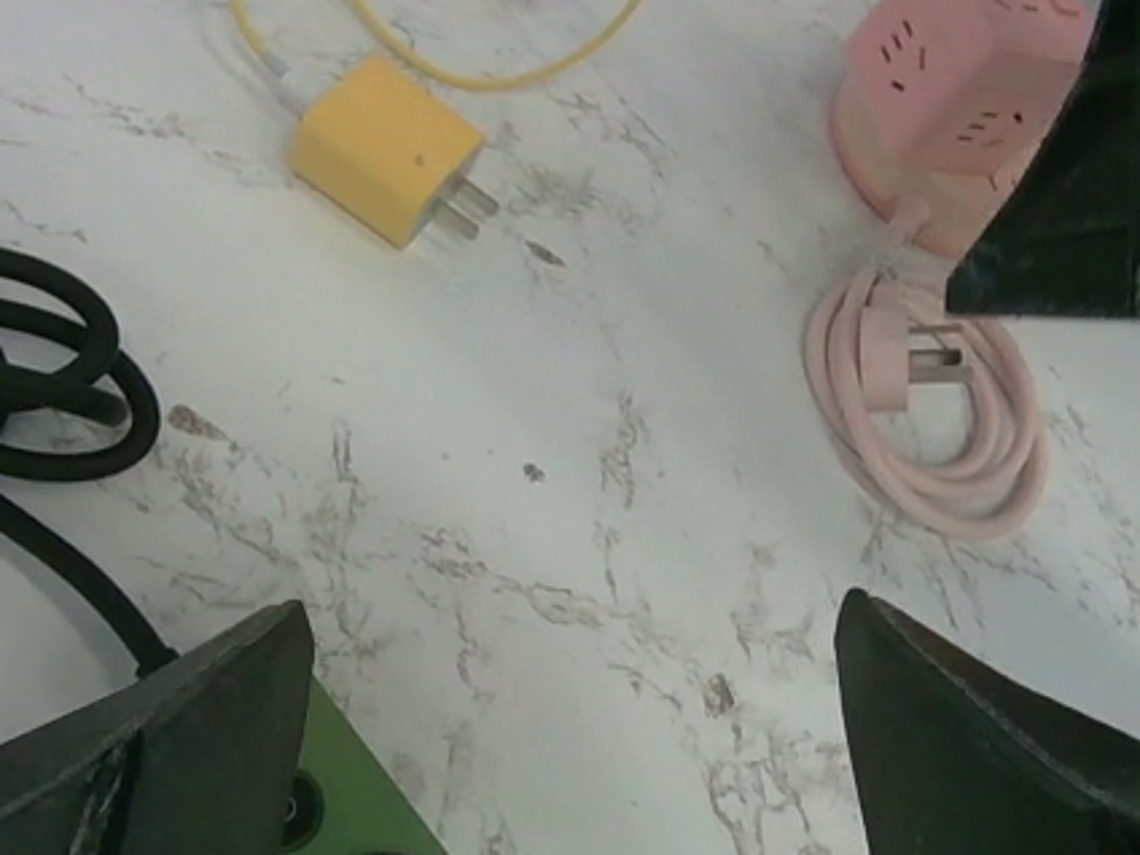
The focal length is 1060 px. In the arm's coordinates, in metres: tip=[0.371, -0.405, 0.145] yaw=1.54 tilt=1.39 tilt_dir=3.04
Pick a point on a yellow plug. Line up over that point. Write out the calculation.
Yellow plug: pixel (391, 154)
Where the gripper would land: (411, 786)
Offset right in the picture ~ -0.021 m
Offset up in the picture ~ 0.176 m
Picture right, in the arm's axes = (cos(yaw), sin(yaw)) = (cos(1.54), sin(1.54)) = (0.031, 1.000)
Picture up, in the arm's axes = (-sin(yaw), cos(yaw)) = (-1.000, 0.031)
Move = offset right * picture right + offset up * picture up = -0.021 * (0.031, 1.000) + 0.176 * (-1.000, 0.031) = (-0.177, -0.016) m
Goal = tip + move = (0.371, -0.405) + (-0.177, -0.016) = (0.194, -0.421) m
Distance to move = sqrt((-0.177)**2 + (-0.016)**2) = 0.178 m
Lined up before moving (within 0.02 m)? 0.178 >= 0.02, so no
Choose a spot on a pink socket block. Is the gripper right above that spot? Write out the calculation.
Pink socket block: pixel (963, 60)
Where the gripper would land: (411, 786)
Offset right in the picture ~ 0.160 m
Offset up in the picture ~ 0.246 m
Picture right, in the arm's axes = (cos(yaw), sin(yaw)) = (cos(1.54), sin(1.54)) = (0.031, 1.000)
Picture up, in the arm's axes = (-sin(yaw), cos(yaw)) = (-1.000, 0.031)
Move = offset right * picture right + offset up * picture up = 0.160 * (0.031, 1.000) + 0.246 * (-1.000, 0.031) = (-0.241, 0.168) m
Goal = tip + move = (0.371, -0.405) + (-0.241, 0.168) = (0.130, -0.237) m
Distance to move = sqrt((-0.241)**2 + 0.168**2) = 0.294 m
Lined up (within 0.02 m)? 0.294 >= 0.02, so no
